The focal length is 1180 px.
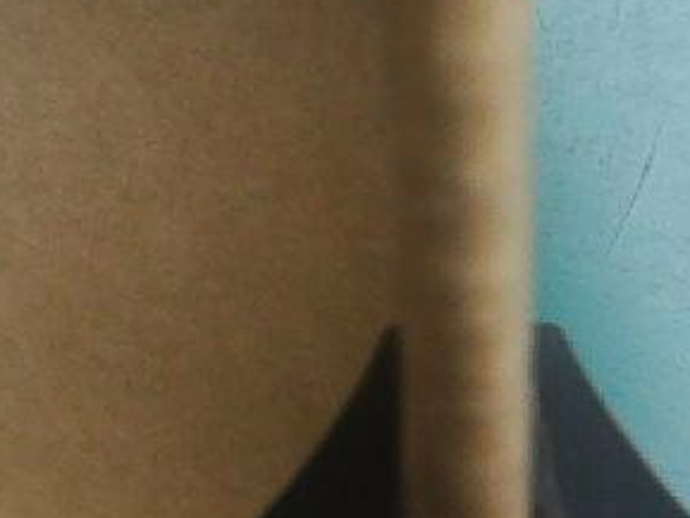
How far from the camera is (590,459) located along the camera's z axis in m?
0.094

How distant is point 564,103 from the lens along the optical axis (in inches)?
14.07

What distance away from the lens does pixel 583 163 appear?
0.356 meters

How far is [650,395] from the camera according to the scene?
35.0 cm

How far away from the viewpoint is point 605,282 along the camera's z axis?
35.4cm

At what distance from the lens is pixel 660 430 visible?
0.350 m

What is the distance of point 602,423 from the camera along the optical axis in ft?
0.319

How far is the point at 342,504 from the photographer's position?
8.8 centimetres

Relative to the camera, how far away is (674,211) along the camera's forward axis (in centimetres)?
35.1
